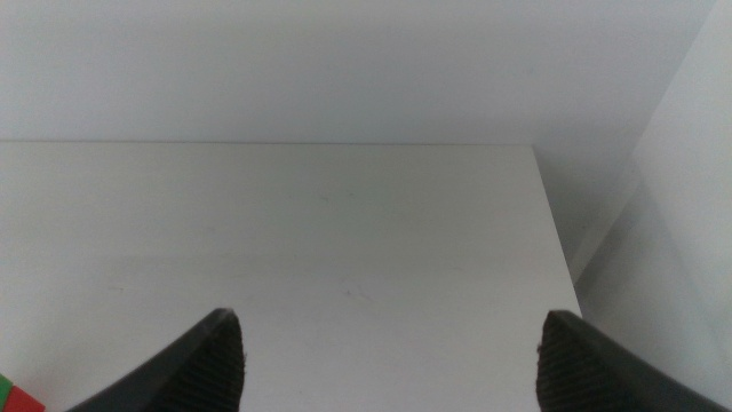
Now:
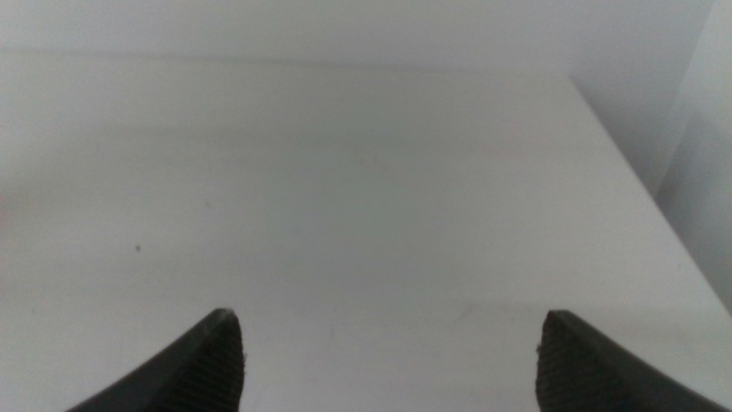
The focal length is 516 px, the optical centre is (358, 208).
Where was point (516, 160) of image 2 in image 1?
[478, 282]
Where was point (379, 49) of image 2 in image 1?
[357, 131]
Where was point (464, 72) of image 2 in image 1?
[437, 146]
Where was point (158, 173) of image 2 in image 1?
[180, 326]
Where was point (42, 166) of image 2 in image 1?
[81, 326]
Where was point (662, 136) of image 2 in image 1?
[616, 186]
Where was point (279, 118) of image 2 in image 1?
[273, 236]
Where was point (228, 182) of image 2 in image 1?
hidden
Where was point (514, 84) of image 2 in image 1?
[482, 161]
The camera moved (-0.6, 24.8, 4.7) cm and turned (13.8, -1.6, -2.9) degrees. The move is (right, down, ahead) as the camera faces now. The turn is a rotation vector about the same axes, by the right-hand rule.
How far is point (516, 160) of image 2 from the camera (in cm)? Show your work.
Match in image 1: (478, 282)
Lens distortion: small
With the camera's turn undone = (478, 282) rotated by (-13.8, 1.6, 2.9) degrees = (495, 424)
Disparity in y = 424 - 160 = 264 px
Pixels from centre = 424 - 208 = 216 px
Depth = (focal length * move down - pixels from centre * move ahead) / disparity = (516 * 24.8 - 216 * 4.7) / 264 = (12796.8 - 1015.2) / 264 = 11781.6 / 264 = 44.6 cm
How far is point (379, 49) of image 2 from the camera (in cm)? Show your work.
Match in image 1: (357, 131)
Lens distortion: small
With the camera's turn undone = (357, 131) rotated by (-13.8, 1.6, 2.9) degrees = (372, 256)
Disparity in y = 256 - 49 = 207 px
Pixels from centre = 256 - 208 = 48 px
Depth = (focal length * move down - pixels from centre * move ahead) / disparity = (516 * 24.8 - 48 * 4.7) / 207 = (12796.8 - 225.6) / 207 = 12571.2 / 207 = 60.7 cm
